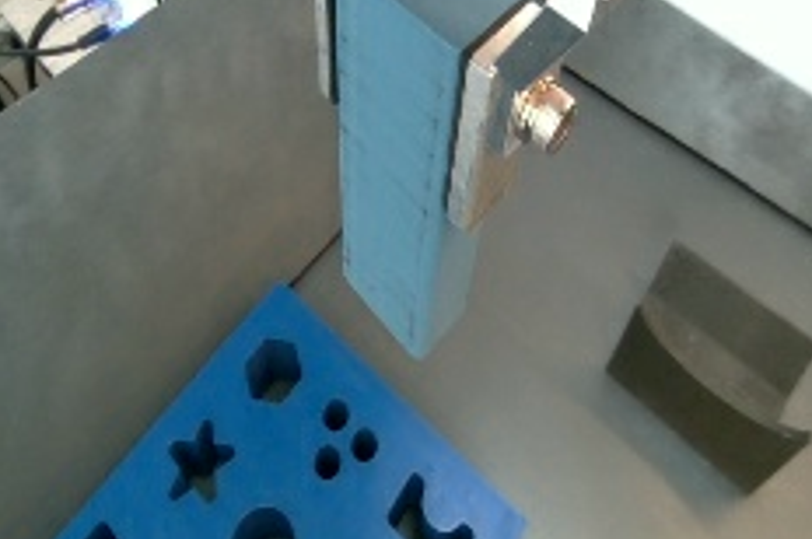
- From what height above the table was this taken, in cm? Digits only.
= 40.6
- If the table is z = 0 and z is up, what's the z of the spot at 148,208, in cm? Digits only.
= 9.1
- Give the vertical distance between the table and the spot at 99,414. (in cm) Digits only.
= 3.1
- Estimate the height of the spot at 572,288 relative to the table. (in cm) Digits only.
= 0.0
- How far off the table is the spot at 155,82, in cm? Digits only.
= 13.5
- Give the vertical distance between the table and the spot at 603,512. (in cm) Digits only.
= 0.0
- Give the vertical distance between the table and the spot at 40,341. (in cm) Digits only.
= 7.7
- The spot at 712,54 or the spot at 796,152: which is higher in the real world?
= spot at 712,54
